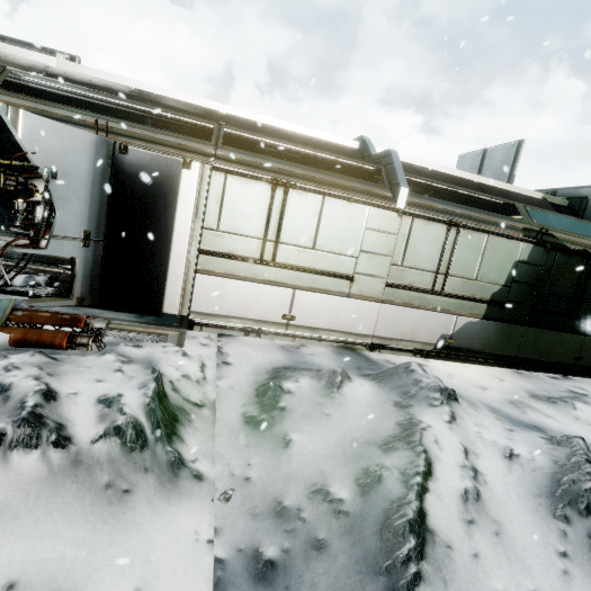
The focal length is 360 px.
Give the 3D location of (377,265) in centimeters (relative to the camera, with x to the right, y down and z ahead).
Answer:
(160, -60, 704)

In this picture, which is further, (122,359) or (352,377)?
(352,377)

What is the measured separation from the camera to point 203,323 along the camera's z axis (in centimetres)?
649

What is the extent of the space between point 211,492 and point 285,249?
415 cm

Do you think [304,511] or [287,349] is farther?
[287,349]

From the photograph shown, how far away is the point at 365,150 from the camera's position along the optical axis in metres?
9.14

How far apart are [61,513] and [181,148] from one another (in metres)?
5.49

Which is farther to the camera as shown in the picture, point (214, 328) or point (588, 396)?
point (588, 396)

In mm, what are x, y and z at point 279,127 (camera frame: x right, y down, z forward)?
(-391, -4128, 8837)

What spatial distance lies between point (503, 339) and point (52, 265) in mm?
12094

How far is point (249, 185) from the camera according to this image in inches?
243

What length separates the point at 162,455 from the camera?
345cm

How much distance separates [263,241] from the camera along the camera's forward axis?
643 centimetres

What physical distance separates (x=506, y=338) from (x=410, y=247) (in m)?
3.25

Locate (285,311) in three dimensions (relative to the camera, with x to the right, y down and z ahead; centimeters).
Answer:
(-19, 29, 680)

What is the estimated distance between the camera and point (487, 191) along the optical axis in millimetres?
10089

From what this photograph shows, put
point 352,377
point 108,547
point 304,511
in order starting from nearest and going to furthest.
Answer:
1. point 108,547
2. point 304,511
3. point 352,377

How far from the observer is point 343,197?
6.60 m

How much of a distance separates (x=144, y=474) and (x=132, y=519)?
1.25ft

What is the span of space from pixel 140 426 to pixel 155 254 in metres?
3.57

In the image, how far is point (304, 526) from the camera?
3216mm

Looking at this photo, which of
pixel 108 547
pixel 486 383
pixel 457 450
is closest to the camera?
pixel 108 547

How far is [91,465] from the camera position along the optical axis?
10.0 feet
